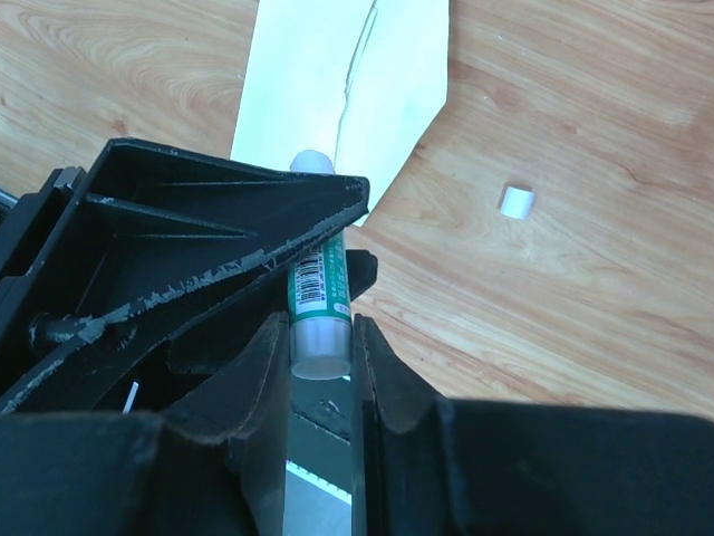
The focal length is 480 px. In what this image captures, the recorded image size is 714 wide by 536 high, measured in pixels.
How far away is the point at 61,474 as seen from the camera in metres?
0.030

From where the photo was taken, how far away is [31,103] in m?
0.428

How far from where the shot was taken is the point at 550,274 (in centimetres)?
38.6

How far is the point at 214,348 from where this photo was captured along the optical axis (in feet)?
0.520

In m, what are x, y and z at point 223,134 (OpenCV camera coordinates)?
(-0.115, -0.115, 0.402)

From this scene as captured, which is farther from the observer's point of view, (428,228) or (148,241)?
(428,228)

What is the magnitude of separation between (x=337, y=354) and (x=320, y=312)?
0.093ft

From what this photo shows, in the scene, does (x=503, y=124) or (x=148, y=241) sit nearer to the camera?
(x=148, y=241)

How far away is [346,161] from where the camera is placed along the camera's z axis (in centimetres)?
39.0

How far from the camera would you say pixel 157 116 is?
0.409 m

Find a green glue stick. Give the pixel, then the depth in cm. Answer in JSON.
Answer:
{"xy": [317, 295], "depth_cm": 13.5}

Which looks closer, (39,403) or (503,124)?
(39,403)

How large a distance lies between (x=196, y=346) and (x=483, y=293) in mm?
288

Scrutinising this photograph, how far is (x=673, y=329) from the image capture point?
0.381m

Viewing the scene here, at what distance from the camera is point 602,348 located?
395 millimetres

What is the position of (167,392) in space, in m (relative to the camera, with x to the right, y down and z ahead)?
(-0.063, 0.042, 0.156)

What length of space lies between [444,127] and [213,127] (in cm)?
19.3

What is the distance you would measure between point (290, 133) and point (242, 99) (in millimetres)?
50
